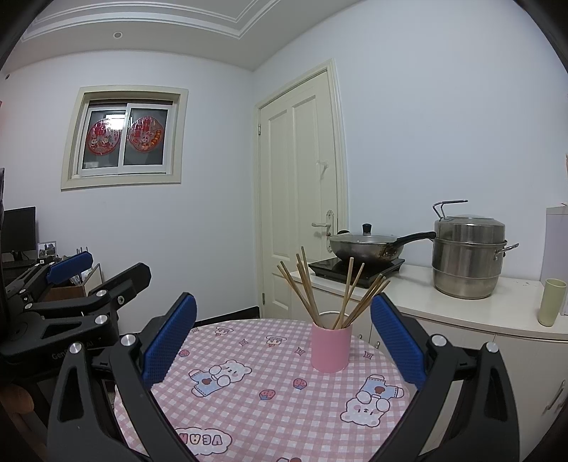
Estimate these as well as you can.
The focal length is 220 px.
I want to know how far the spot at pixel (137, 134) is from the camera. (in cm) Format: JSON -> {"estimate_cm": 137.2}
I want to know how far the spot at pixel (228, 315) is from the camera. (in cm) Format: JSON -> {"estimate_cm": 184.2}
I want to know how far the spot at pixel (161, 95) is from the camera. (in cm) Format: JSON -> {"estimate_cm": 138.5}
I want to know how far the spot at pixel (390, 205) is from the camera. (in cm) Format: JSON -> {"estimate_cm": 99.0}
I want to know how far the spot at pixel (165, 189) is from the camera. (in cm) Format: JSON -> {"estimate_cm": 149.7}
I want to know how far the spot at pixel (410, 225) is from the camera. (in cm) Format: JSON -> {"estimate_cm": 91.4}
